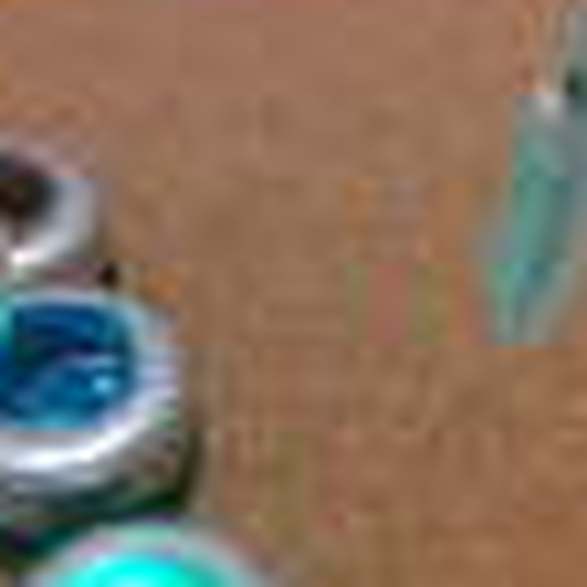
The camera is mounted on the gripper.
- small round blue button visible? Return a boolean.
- True
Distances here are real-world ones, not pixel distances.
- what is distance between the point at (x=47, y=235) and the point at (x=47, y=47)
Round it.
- 17cm
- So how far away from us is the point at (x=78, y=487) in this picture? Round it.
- 26cm
